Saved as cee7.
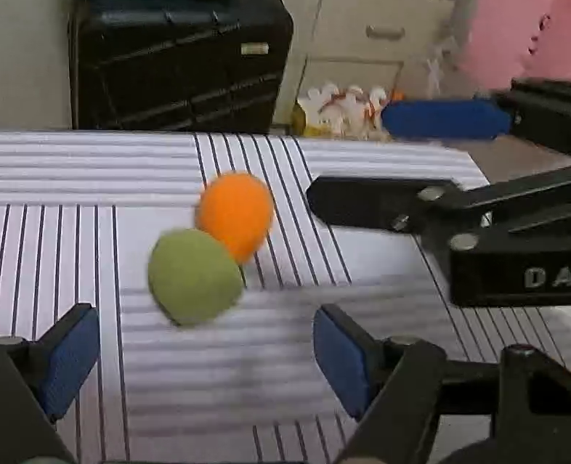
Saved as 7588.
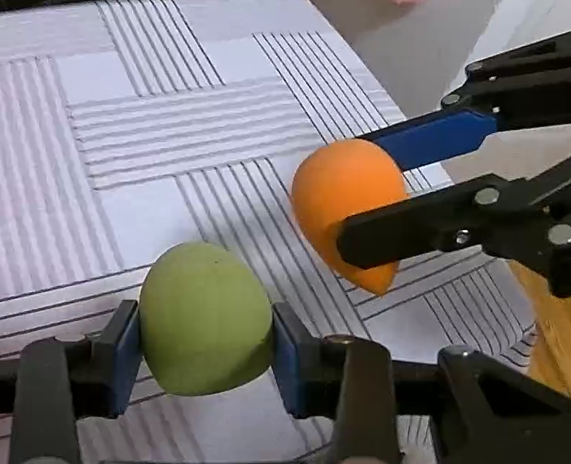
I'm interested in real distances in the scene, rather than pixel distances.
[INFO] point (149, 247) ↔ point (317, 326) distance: 0.11 metres
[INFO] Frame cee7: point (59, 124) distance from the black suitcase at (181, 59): 0.41 metres
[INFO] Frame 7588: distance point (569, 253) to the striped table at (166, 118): 0.30 metres
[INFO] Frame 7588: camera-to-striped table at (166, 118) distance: 0.37 metres
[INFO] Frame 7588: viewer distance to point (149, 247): 0.31 metres
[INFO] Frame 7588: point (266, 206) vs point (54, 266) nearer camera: point (54, 266)
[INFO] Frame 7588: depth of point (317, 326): 0.31 metres
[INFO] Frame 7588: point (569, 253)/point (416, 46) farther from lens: point (416, 46)
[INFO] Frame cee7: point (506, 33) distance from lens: 0.87 metres
